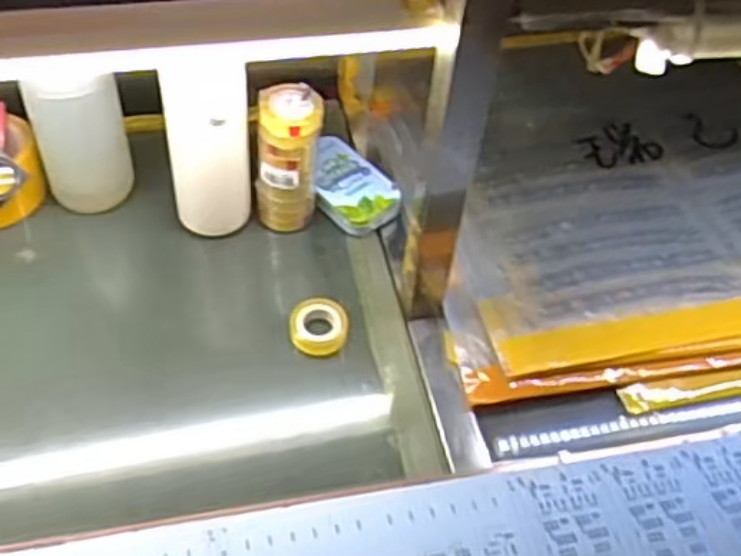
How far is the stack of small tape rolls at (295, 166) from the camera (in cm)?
70.0
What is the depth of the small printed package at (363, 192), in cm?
76.0
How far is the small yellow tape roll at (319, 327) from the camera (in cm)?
65.5
